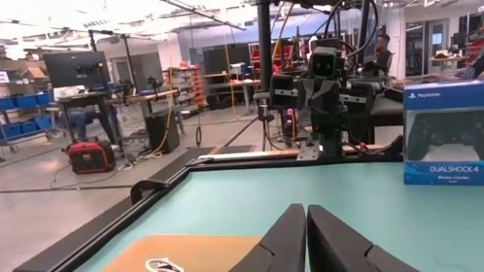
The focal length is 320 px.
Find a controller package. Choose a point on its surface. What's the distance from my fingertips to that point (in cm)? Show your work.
Where the fingertips would meet: pixel (306, 217), depth ≈ 11.0 cm
Controller package: pixel (457, 111), depth ≈ 59.6 cm
Ahead = object depth − fingertip depth = 59.6 − 11.0 = 48.6 cm
Right of the fingertips ≈ 33.2 cm
Down from the fingertips ≈ -11.7 cm
Total distance = √(ahead² + right² + down²) = √(48.6² + 33.2² + (-11.7)²) = 60.0 cm
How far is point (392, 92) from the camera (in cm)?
140.7
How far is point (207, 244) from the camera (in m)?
0.425
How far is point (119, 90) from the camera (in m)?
4.926
